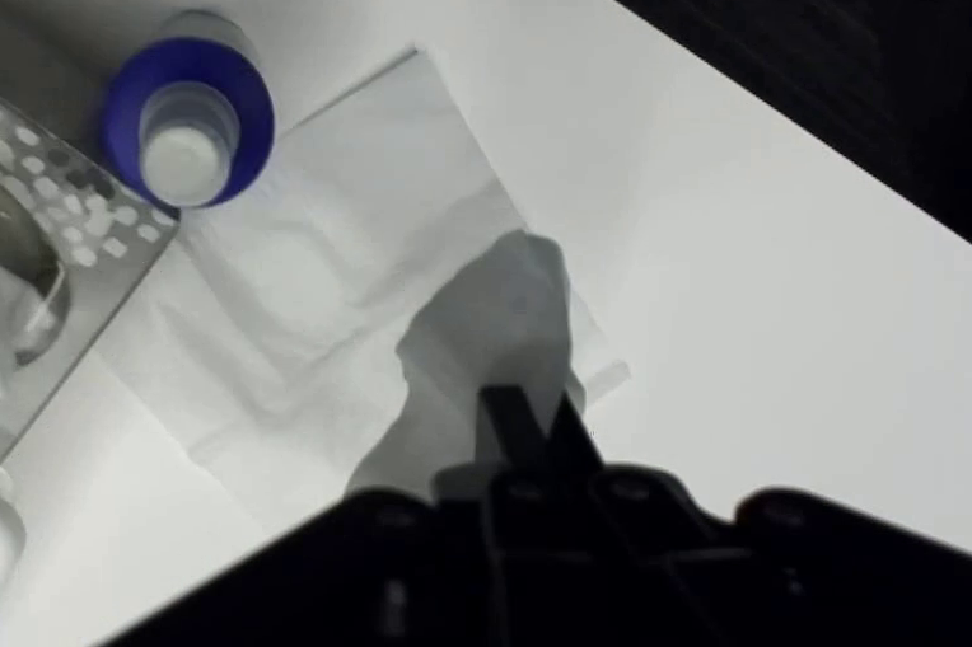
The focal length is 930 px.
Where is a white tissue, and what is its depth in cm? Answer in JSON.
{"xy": [249, 340], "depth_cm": 44.4}
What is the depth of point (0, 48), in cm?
31.8
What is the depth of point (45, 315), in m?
0.299
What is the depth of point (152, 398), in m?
0.452
